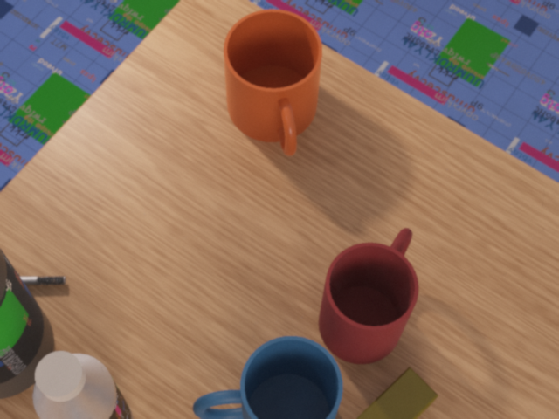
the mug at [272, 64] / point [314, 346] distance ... 32.0cm
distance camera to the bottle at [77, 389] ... 58.3cm
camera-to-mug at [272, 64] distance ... 87.0cm
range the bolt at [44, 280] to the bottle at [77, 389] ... 20.8cm
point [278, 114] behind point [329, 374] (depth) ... 11.8cm
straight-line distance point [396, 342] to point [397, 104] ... 24.2cm
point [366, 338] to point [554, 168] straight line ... 105.5cm
